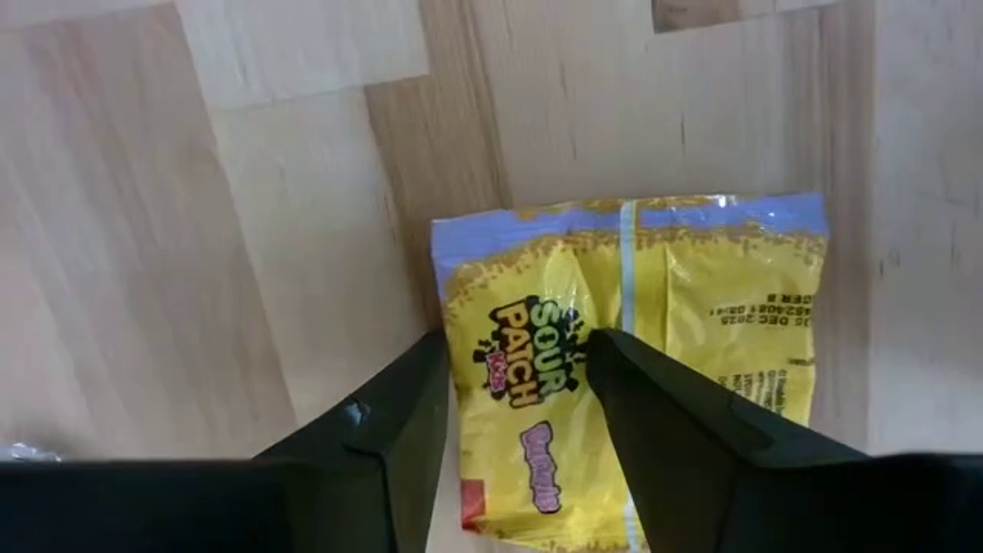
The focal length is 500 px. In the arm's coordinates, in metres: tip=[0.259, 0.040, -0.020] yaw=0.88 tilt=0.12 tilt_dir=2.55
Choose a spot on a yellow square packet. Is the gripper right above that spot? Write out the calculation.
Yellow square packet: pixel (676, 309)
Where the gripper would land: (537, 359)
Offset right in the image ~ 0.027 m
Offset up in the image ~ 0.012 m
Image right, in the arm's axes = (cos(yaw), sin(yaw)) = (cos(0.88), sin(0.88)) = (0.637, 0.771)
Image up, in the arm's axes = (-sin(yaw), cos(yaw)) = (-0.771, 0.637)
Move = offset right * image right + offset up * image up = 0.027 * (0.637, 0.771) + 0.012 * (-0.771, 0.637) = (0.008, 0.028) m
Goal = tip + move = (0.259, 0.040) + (0.008, 0.028) = (0.267, 0.068) m
Length of the move = sqrt(0.008**2 + 0.028**2) = 0.029 m
Lined up (within 0.02 m)? 0.029 >= 0.02, so no
